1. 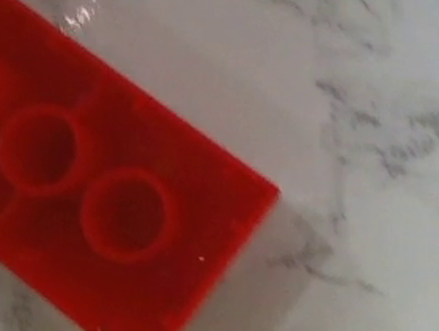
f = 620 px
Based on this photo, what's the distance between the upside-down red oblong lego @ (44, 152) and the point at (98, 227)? 1.5cm
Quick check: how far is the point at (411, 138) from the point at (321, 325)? 3.5cm
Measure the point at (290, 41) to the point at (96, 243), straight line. 4.9cm
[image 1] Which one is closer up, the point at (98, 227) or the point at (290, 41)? the point at (98, 227)
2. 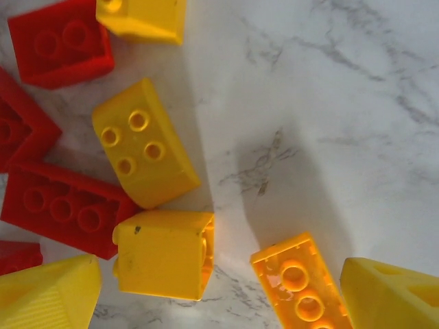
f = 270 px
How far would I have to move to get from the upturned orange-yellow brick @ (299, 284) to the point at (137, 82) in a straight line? 12.5cm
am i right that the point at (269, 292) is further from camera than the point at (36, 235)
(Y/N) N
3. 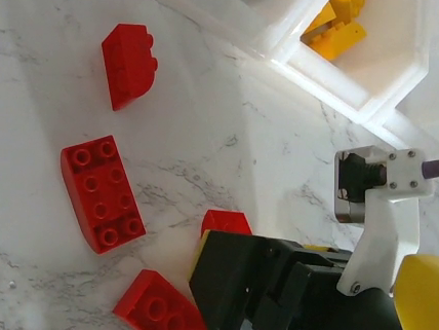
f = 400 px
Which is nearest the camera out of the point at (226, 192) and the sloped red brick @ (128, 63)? the sloped red brick @ (128, 63)
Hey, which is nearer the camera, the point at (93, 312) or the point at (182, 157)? the point at (93, 312)
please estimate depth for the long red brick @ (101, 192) 22.9cm
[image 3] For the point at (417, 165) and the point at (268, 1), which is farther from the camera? the point at (268, 1)
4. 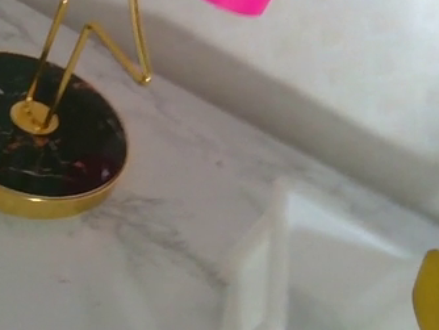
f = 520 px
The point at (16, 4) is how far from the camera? 49.0cm
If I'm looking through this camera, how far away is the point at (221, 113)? 54.8cm
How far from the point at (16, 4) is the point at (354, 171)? 41.7cm
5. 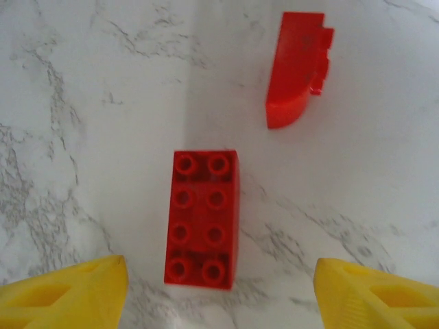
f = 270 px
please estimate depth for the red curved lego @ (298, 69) 11.7cm
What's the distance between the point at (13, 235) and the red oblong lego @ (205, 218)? 13.2cm
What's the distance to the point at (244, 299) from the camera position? 13.3cm
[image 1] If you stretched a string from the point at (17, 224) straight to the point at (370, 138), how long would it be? 5.9cm
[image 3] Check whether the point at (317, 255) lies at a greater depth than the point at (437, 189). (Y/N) N
